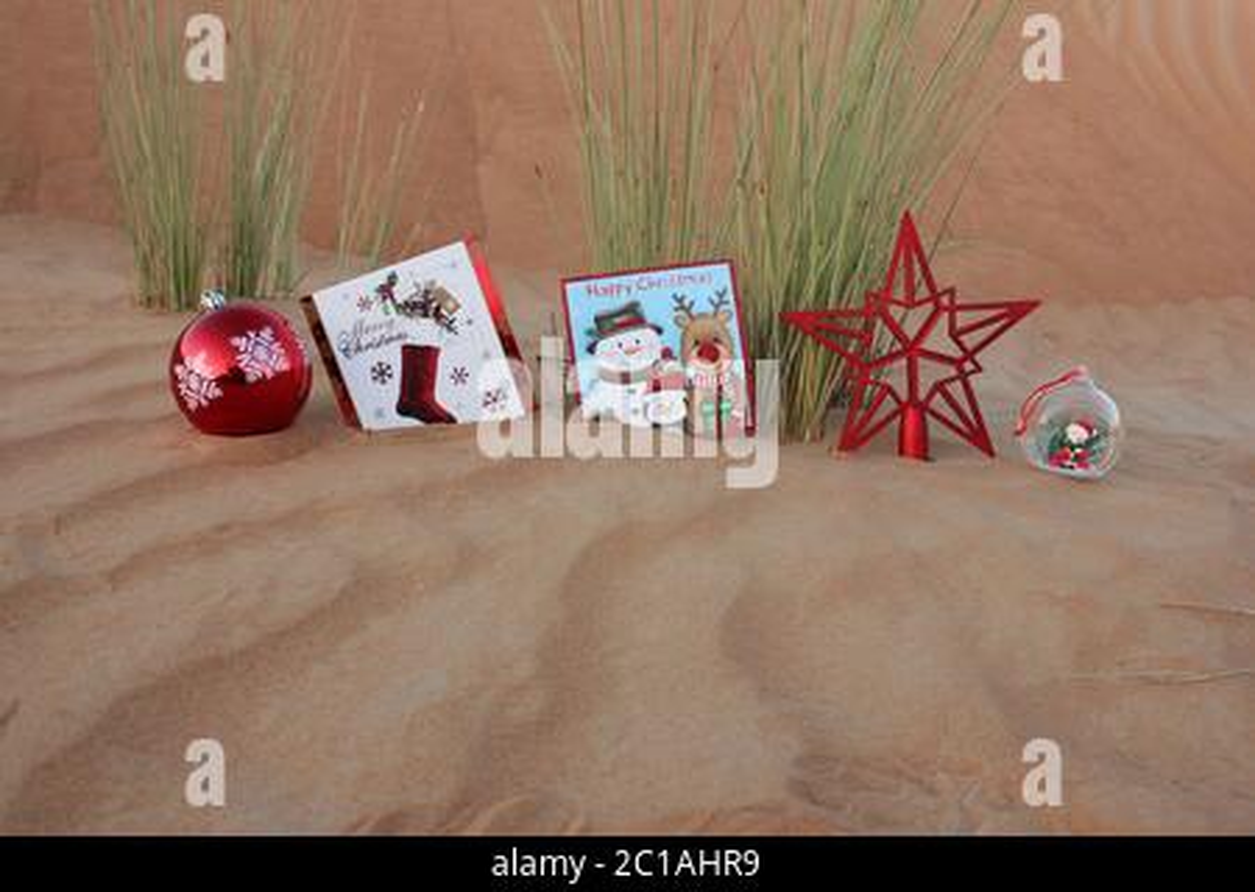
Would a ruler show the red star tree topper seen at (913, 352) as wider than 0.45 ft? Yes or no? yes
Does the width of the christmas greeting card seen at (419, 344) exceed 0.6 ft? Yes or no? no
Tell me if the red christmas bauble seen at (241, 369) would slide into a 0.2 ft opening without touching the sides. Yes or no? no
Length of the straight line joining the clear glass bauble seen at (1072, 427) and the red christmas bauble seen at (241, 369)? The clear glass bauble seen at (1072, 427) and the red christmas bauble seen at (241, 369) sit about 2.0 ft from each other.
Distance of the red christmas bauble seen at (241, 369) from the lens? The camera sees the red christmas bauble seen at (241, 369) at a depth of 4.9 ft.
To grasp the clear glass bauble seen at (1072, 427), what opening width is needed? The real width of the clear glass bauble seen at (1072, 427) is roughly 0.3 ft.
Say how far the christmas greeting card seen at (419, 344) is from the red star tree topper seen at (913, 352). The distance of the christmas greeting card seen at (419, 344) from the red star tree topper seen at (913, 352) is about 1.2 ft.
